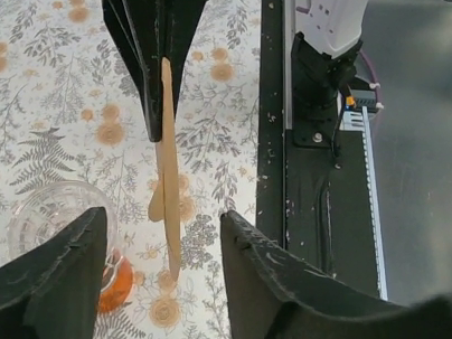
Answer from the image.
Measured along the approach axis, the fingertips are short of the long narrow tan blade near (169, 157) by 5.2 centimeters.
Relative to the jaws, the side-to-side position of the long narrow tan blade near (169, 157) is 0.3 centimeters to the right.
